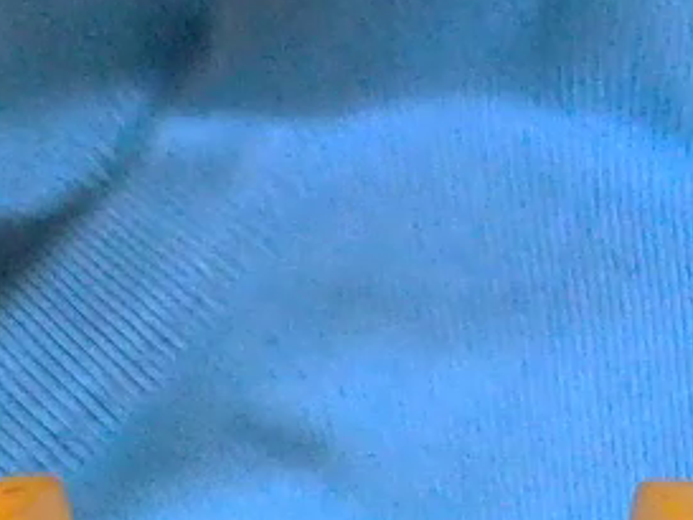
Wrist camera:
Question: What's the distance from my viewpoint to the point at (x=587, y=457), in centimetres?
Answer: 16 cm

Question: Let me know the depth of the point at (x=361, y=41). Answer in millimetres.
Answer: 144 mm

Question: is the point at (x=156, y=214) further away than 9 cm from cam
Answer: yes

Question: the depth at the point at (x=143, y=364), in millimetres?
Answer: 152 mm

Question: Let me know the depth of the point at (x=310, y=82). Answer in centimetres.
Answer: 14 cm

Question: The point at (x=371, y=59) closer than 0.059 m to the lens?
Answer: no

